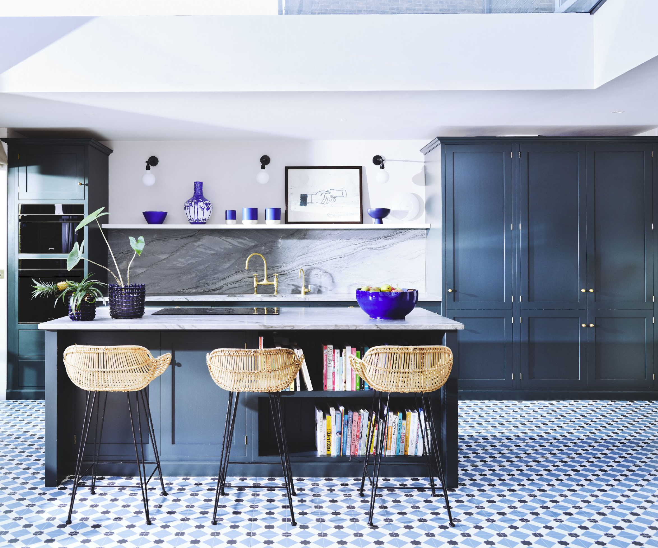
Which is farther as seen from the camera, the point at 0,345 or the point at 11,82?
the point at 0,345

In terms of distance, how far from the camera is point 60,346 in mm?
2897

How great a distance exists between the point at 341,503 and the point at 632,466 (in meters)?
1.92

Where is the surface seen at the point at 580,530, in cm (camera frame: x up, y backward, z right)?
(-122, -243, 120)

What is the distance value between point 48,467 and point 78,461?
0.45m

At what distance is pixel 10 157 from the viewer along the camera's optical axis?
466 centimetres

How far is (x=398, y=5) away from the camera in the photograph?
3480 millimetres

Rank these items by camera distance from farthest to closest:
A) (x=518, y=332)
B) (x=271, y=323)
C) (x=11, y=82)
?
(x=518, y=332)
(x=11, y=82)
(x=271, y=323)

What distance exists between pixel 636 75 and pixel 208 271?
13.0 ft

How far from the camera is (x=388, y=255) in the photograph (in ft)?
17.3

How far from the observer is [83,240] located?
4703 mm

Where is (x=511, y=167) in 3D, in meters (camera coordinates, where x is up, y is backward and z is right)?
(0.97, -4.66, 1.67)

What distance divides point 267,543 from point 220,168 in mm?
3837

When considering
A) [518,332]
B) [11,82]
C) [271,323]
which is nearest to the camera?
[271,323]

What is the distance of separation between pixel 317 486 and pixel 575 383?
2.96m

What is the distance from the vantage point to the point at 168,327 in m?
2.75

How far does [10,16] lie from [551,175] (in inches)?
174

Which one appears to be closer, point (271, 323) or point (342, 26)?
point (271, 323)

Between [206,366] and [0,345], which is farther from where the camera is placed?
[0,345]

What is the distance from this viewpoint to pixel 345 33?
346 cm

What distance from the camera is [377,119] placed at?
4.34 meters

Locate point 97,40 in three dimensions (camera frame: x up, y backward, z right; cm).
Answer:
(156, -340, -155)

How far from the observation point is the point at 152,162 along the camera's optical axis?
5202 mm
